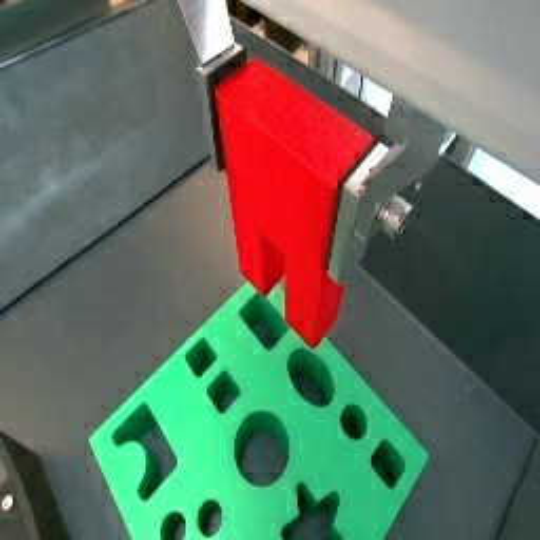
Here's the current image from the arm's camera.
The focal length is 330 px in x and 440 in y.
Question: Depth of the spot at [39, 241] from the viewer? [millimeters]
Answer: 455 mm.

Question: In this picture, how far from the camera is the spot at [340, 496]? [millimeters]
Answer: Roughly 292 mm from the viewpoint.

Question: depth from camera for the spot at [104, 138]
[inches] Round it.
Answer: It's 19 in away.

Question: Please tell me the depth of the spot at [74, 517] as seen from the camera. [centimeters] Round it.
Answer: Somewhere near 33 cm.

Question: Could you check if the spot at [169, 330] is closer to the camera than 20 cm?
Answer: no

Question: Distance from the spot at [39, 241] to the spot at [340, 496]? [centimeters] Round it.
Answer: About 45 cm, straight-line.

